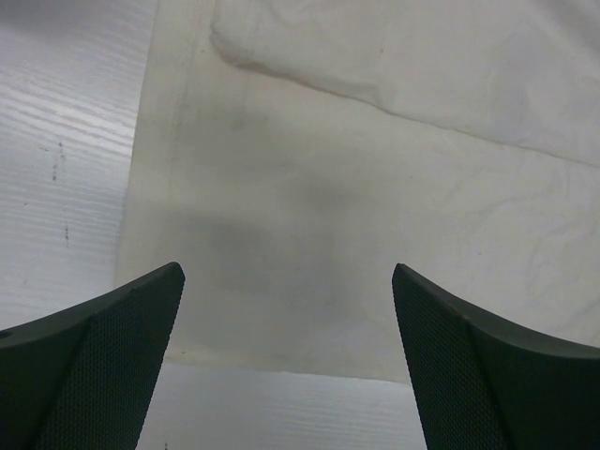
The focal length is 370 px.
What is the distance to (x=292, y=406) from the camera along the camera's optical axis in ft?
0.81

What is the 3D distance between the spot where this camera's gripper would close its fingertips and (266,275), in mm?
77

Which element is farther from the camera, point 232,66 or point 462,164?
point 462,164

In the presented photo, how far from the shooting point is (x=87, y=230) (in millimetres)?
194

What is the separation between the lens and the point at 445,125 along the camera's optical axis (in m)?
0.23

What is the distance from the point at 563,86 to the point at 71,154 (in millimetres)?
308

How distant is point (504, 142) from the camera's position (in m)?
0.25

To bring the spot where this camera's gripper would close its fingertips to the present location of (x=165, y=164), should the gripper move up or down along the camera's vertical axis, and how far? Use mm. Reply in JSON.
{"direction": "up", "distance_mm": 51}

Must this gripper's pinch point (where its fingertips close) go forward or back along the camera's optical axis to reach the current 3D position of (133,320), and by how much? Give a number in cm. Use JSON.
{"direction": "back", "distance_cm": 4.4}

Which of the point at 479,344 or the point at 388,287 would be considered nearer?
the point at 479,344

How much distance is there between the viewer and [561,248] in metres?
0.28

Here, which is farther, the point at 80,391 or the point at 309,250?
the point at 309,250

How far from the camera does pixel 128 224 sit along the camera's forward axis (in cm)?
19.8

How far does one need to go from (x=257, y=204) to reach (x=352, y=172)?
0.06m

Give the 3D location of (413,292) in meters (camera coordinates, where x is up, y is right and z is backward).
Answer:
(-0.021, 0.037, -0.120)

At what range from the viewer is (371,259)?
24.1cm

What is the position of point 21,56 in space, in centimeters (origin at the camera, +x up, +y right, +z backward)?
(8.1, -13.1, -17.2)

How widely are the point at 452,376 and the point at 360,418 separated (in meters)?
0.20

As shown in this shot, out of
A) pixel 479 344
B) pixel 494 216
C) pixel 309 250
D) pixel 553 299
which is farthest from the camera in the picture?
pixel 553 299

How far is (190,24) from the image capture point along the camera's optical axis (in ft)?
0.61

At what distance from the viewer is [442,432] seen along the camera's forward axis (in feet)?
0.32

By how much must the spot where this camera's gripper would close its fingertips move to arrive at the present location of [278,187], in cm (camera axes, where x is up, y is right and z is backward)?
(4.1, -0.6, -6.6)

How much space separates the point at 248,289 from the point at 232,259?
0.02m

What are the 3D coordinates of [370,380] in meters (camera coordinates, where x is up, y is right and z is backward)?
(-0.107, 0.050, -0.259)

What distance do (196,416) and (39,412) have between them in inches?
7.21

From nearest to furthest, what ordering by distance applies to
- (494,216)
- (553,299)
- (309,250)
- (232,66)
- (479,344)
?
(479,344) → (232,66) → (309,250) → (494,216) → (553,299)

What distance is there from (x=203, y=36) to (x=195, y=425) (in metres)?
0.23
